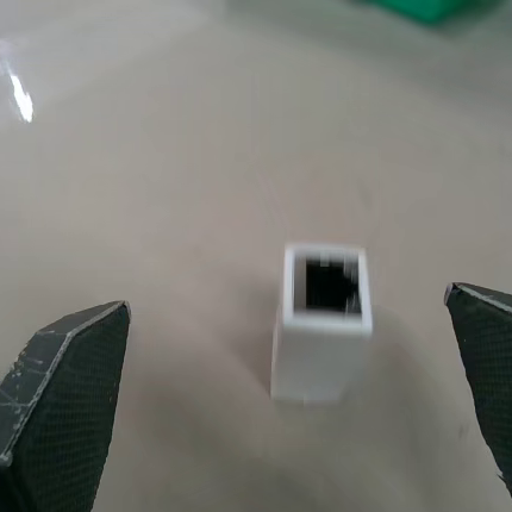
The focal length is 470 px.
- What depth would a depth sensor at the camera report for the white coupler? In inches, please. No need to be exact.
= 3
